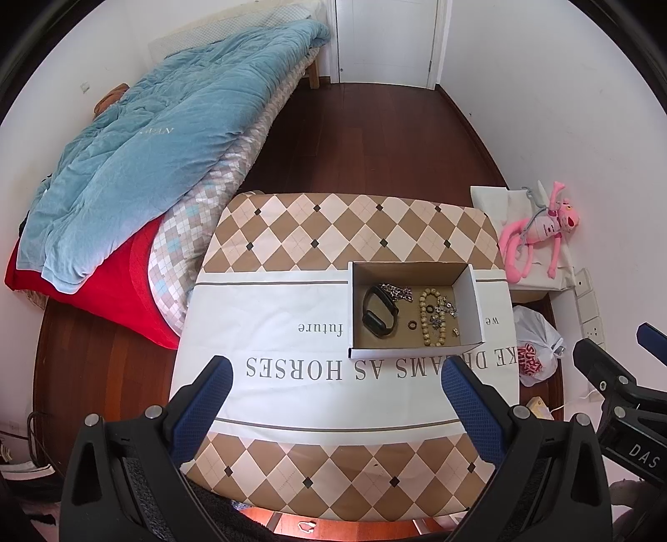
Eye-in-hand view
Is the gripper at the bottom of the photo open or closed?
It is open.
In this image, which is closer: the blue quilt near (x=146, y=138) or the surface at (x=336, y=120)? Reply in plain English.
I'd say the blue quilt near (x=146, y=138).
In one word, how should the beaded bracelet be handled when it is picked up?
Gently
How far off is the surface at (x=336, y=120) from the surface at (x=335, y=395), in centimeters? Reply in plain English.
About 164.4 cm apart.
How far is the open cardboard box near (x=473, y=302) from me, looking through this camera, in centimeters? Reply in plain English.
32.0 cm.
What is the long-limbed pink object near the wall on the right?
It is a pink plush toy.
